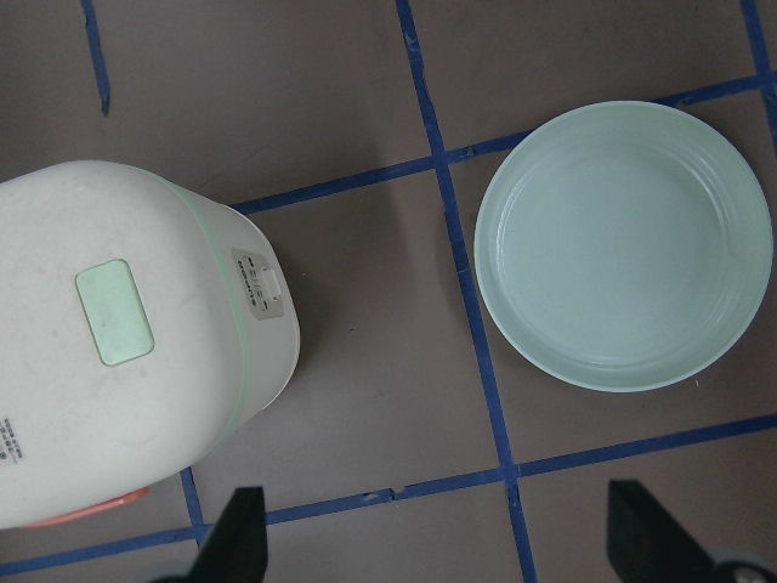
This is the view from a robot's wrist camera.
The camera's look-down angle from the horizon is 84 deg.
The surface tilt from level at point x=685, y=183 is 13 deg.
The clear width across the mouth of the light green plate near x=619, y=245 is 0.190 metres.
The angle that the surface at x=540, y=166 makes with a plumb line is 69 deg.
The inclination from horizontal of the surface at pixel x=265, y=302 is 88 deg.
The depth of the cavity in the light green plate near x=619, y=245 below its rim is 0.015 metres.
